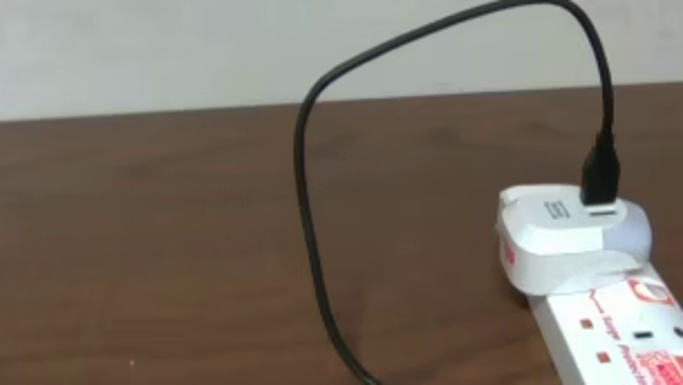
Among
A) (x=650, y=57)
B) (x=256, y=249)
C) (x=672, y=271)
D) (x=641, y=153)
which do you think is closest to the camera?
(x=672, y=271)

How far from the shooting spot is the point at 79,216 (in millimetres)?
489

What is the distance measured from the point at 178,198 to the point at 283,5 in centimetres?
18.6

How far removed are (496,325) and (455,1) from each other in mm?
321

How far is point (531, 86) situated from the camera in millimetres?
622

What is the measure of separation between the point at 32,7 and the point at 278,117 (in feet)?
0.673

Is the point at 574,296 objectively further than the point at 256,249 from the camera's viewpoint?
No

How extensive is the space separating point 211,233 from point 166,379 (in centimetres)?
12.6

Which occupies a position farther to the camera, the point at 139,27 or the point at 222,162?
the point at 139,27

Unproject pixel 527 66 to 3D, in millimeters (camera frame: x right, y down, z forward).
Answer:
(159, -108, 614)

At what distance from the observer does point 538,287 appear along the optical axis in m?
0.342

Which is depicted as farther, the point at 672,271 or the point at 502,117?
the point at 502,117

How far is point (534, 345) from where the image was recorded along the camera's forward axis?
0.338 meters

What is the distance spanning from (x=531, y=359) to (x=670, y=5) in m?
0.397

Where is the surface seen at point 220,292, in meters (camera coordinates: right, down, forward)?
(-0.065, 0.054, 0.399)

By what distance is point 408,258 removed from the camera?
1.345 feet

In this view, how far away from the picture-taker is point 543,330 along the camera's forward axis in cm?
34.2

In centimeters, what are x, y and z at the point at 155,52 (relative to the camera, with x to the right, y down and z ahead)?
(-14.8, -11.2, 59.9)

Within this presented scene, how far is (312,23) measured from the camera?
1.939 ft

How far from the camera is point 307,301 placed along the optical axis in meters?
0.385

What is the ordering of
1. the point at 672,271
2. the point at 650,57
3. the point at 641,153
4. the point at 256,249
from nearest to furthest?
the point at 672,271 → the point at 256,249 → the point at 641,153 → the point at 650,57

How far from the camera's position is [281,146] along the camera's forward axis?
21.71 inches

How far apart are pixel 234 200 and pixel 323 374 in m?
0.184
